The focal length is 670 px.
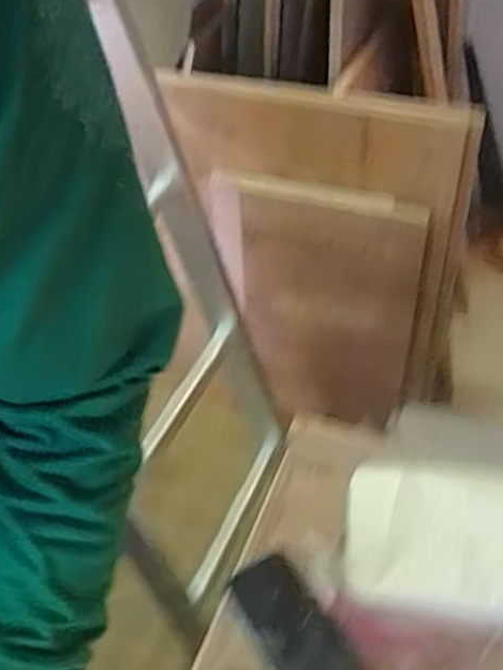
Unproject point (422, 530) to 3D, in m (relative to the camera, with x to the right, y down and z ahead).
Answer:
(0.156, 0.176, 0.628)

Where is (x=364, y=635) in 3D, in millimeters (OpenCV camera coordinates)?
(106, 278, 657)

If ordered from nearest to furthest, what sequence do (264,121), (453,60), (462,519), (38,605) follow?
(38,605), (462,519), (264,121), (453,60)

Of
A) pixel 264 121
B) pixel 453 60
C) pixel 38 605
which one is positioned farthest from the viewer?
pixel 453 60

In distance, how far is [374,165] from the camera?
3.153 feet

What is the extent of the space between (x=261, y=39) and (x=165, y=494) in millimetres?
929

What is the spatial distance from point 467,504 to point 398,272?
47.7 centimetres

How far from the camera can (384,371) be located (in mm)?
1119

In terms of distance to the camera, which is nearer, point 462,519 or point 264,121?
point 462,519

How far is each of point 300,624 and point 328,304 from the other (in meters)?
0.570

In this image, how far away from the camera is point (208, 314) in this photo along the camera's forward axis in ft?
3.366

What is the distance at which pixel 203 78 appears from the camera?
1037 millimetres

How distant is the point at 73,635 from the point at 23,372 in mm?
134

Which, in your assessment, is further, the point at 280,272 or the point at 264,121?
the point at 280,272

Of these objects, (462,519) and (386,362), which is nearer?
(462,519)

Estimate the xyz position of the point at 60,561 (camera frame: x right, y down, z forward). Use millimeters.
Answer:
(-94, 111, 352)

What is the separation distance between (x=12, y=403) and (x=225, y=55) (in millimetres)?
1118

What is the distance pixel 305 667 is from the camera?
0.648 metres

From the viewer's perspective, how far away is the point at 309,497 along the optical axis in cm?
77.9

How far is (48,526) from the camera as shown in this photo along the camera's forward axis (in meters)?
0.352

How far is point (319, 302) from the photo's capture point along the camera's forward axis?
1.145 metres

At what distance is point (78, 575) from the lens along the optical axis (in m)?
0.356

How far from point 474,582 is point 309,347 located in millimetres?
627
